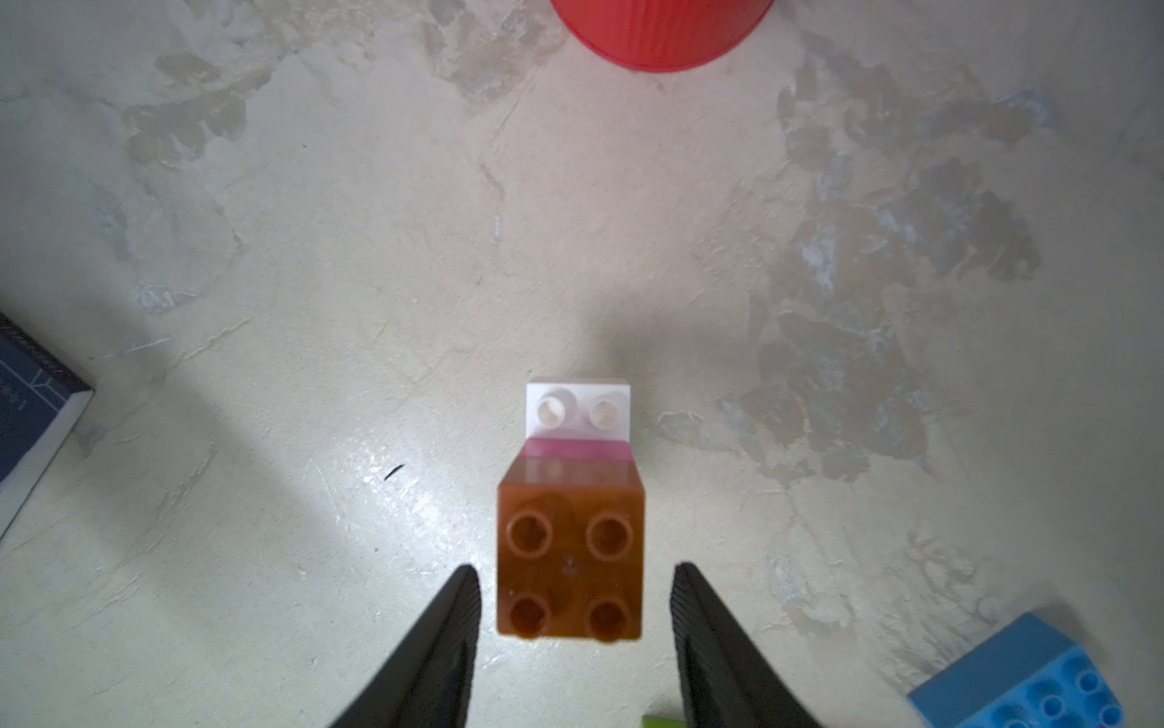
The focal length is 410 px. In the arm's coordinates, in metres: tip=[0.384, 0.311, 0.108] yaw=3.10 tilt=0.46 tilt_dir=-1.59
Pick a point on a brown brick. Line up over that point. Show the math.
Brown brick: at (571, 553)
Going straight down, the gripper lands at: (578, 594)
Error right in the picture ≈ 0.000 m
Error up in the picture ≈ 0.012 m
Picture right, in the arm's axes = (cos(yaw), sin(yaw)) = (cos(3.10), sin(3.10)) = (-0.999, 0.042)
Picture up, in the arm's axes = (-sin(yaw), cos(yaw)) = (-0.042, -0.999)
Move = error right × picture right + error up × picture up = 0.000 × (-0.999, 0.042) + 0.012 × (-0.042, -0.999) = (-0.001, -0.012) m
New position = tip + move = (0.384, 0.311) + (-0.001, -0.012) = (0.383, 0.299) m
Distance to move = √((-0.001)² + (-0.012)²) = 0.012 m
Lined up already (within 0.02 m)? 0.012 < 0.02, so yes
